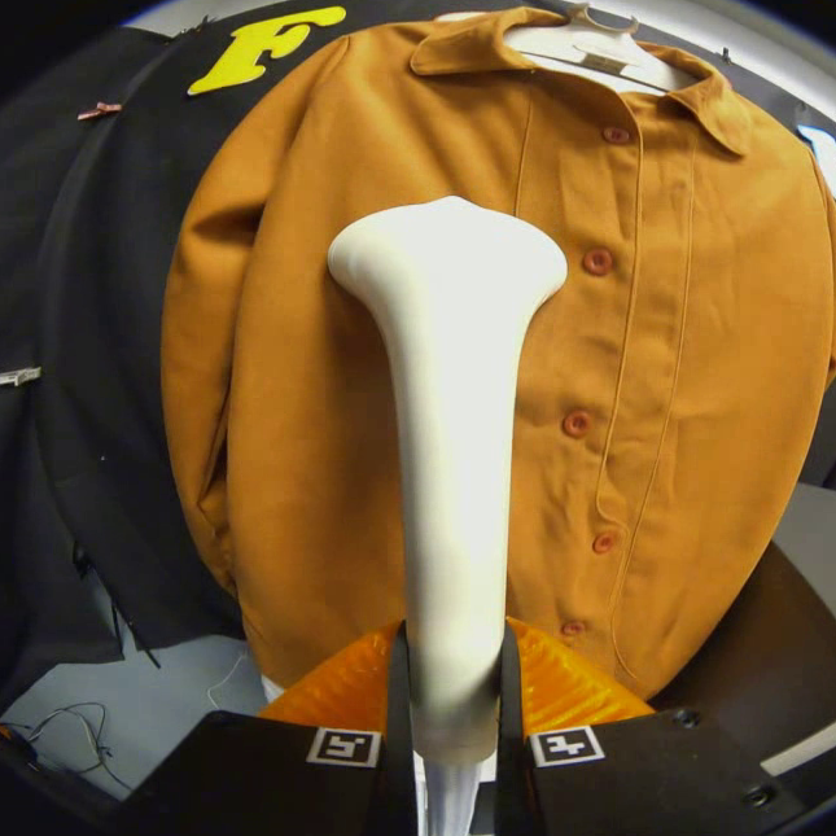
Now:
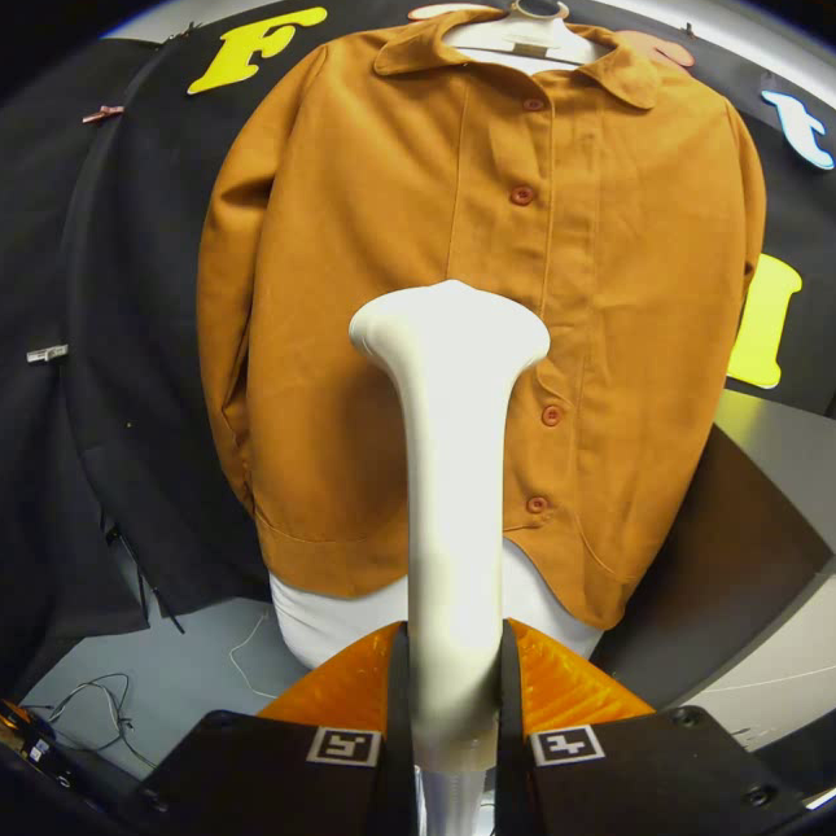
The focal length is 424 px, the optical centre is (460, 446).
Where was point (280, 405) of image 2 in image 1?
[268, 520]
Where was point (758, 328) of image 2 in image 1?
hidden
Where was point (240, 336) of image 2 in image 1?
[214, 422]
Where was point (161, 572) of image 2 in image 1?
[134, 606]
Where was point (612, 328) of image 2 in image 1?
[684, 443]
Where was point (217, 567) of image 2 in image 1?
[191, 605]
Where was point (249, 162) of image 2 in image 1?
[236, 178]
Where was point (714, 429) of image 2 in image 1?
[769, 546]
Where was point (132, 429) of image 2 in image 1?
[106, 463]
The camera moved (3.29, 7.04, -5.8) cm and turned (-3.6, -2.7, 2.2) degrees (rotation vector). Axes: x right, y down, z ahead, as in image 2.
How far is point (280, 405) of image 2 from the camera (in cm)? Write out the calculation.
In image 1: (268, 520)
Lens distortion: too large to triangulate
Estimated depth ≈ 27.8 cm
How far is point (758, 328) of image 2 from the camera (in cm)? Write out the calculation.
In image 1: hidden, so can't triangulate
Estimated depth ≈ 64.9 cm
